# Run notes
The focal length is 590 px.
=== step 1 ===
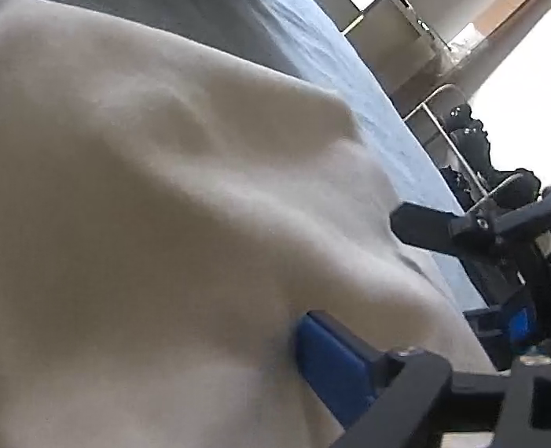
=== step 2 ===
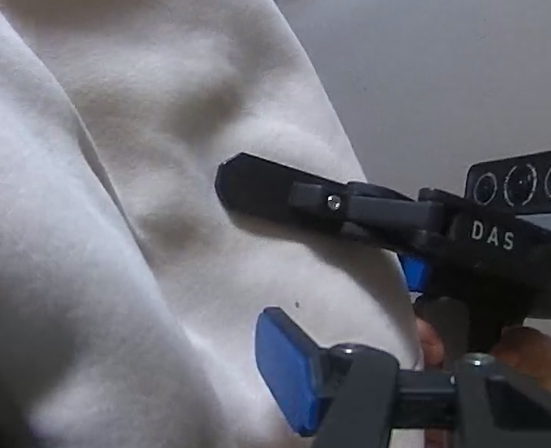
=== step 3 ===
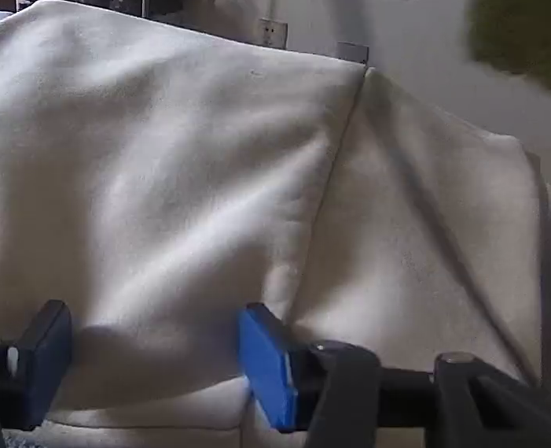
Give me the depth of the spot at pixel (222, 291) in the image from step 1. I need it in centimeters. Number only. 14.2
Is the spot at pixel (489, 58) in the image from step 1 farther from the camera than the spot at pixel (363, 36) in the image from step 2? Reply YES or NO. YES
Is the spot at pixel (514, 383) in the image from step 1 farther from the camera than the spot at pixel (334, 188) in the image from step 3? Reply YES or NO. NO
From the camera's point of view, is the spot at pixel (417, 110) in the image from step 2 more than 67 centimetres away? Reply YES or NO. YES
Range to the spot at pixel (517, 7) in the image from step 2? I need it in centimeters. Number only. 121.9
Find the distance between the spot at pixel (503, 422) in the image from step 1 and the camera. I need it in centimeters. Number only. 7.9
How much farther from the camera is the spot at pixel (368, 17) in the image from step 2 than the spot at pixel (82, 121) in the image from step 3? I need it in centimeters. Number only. 112.3
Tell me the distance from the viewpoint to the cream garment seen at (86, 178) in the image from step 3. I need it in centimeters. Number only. 18.0
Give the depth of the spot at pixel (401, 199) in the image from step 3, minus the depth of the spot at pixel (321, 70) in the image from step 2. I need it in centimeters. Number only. -118.7
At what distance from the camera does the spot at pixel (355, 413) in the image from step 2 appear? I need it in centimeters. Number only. 8.9
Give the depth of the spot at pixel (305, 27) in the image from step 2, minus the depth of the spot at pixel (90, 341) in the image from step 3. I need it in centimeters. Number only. 121.6
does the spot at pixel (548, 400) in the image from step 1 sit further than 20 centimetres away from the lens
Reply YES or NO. NO
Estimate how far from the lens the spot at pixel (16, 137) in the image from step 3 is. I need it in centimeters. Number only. 18.5
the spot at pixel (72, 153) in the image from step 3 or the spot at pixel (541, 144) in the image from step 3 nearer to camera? spot at pixel (72, 153) in the image from step 3
